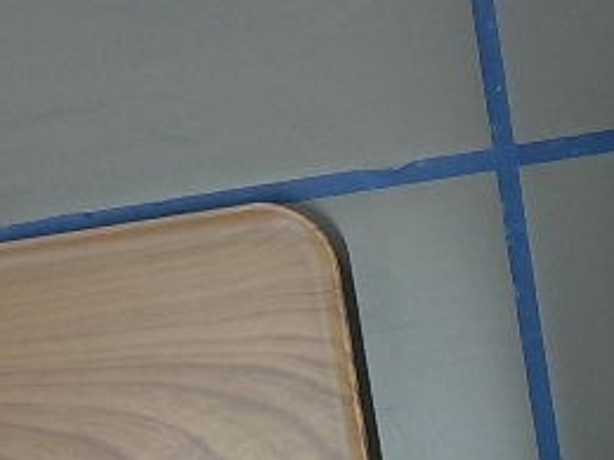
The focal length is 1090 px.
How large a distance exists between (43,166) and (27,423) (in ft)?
0.388

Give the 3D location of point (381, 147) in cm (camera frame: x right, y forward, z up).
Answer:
(3.4, 50.4, 3.7)

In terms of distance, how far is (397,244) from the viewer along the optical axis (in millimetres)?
502

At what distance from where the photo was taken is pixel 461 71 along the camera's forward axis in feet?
1.636

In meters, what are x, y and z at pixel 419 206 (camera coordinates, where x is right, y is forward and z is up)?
(0.051, 0.501, 0.011)

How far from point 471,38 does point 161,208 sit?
0.160 meters

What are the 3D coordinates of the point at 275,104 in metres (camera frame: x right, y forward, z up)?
(-0.013, 0.513, 0.056)

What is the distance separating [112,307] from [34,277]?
0.038 m

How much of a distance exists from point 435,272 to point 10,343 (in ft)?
0.649

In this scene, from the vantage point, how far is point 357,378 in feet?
1.643

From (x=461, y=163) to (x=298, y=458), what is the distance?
0.155 meters

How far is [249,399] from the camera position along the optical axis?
1.671ft

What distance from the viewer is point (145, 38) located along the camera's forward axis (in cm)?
52.3

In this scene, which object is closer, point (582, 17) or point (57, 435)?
point (582, 17)

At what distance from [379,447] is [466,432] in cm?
4.1

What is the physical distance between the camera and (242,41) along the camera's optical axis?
51.6cm

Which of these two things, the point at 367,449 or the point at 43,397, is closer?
the point at 367,449

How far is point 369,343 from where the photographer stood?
503mm

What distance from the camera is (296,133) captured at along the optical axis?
0.511 metres

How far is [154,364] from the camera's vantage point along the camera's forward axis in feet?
1.698
